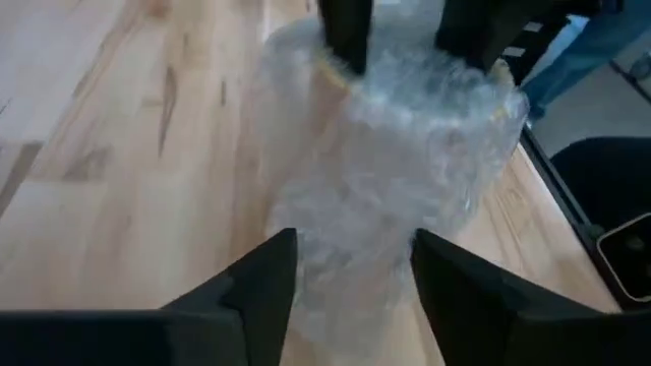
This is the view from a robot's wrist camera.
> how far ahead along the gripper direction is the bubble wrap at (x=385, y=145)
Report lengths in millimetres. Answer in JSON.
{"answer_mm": 6}
